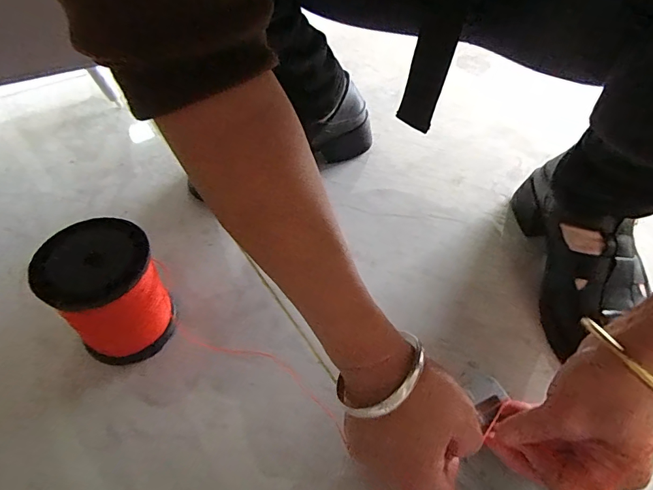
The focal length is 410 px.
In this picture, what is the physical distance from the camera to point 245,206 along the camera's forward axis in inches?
8.76

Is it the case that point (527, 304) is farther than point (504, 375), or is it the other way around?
point (527, 304)

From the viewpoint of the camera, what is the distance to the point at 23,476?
320 millimetres

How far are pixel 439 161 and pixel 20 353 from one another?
522mm

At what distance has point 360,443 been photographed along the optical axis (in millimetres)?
264

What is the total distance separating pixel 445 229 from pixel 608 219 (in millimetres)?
158

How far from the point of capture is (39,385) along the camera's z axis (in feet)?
1.223

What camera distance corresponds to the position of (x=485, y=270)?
0.450 meters

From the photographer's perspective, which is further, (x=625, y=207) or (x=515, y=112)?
(x=515, y=112)

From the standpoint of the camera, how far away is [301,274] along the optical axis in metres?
0.240

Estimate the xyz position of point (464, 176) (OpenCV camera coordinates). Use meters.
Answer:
(0.178, -0.089, 0.534)

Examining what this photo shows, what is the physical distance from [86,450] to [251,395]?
0.138 meters

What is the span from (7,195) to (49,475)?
0.369m

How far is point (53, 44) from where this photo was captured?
495 mm

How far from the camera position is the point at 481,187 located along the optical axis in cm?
52.2

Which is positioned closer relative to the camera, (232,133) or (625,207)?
(232,133)

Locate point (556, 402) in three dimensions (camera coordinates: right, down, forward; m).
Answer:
(0.148, 0.101, 0.267)

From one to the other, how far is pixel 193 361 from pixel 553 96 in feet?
1.903

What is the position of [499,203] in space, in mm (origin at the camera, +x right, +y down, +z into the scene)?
(212, -51, 510)

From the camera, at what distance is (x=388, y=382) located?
24.6cm

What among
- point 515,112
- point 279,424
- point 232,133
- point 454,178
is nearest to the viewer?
point 232,133

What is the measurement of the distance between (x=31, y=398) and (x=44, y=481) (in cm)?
7.9

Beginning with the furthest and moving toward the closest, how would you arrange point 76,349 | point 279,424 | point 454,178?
point 454,178
point 76,349
point 279,424
